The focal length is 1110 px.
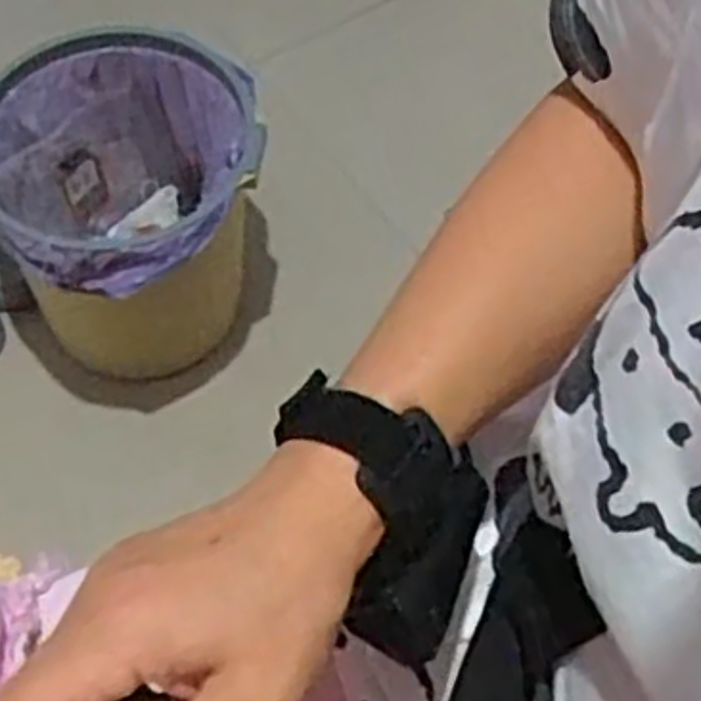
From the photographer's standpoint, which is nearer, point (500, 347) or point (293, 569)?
point (293, 569)

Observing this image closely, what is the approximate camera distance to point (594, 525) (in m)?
0.357

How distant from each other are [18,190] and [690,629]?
826 millimetres

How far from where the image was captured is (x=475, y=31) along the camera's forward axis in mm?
1521

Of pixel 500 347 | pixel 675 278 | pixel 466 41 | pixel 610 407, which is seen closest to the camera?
pixel 675 278

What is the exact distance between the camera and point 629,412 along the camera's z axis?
34.0cm

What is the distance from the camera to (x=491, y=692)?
0.466 meters

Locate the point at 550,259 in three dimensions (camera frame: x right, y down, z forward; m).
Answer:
(0.072, -0.033, 0.401)

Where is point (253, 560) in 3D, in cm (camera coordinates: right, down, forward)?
(-2.9, 6.2, 33.8)

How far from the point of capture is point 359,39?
1419 mm

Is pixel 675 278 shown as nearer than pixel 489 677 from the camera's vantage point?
Yes

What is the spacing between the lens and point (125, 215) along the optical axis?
3.856 ft

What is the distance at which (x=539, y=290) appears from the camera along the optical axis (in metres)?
0.397

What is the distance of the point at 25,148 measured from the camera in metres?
1.003

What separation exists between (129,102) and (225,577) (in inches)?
31.47

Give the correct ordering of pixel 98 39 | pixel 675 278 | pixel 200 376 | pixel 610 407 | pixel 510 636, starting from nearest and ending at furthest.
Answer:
pixel 675 278, pixel 610 407, pixel 510 636, pixel 98 39, pixel 200 376

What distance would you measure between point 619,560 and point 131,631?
0.148 metres

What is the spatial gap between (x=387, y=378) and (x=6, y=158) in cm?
71.7

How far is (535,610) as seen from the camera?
17.81 inches

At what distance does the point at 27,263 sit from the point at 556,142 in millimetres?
601

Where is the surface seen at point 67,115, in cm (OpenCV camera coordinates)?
(-26.9, -22.3, 102.7)

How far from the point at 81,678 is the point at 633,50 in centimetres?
26.0

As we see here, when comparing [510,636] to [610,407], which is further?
[510,636]
